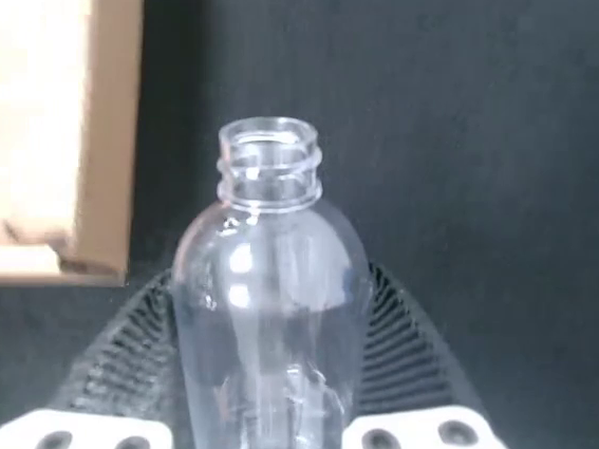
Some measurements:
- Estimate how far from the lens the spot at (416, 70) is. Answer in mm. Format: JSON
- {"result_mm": 165}
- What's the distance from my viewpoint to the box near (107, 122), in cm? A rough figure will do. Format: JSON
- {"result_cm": 14}
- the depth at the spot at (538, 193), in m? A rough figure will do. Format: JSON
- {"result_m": 0.16}
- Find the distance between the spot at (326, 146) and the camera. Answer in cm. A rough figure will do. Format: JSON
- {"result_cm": 17}
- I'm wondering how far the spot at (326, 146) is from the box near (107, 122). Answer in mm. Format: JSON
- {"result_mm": 71}
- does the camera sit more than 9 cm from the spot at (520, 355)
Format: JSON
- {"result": true}
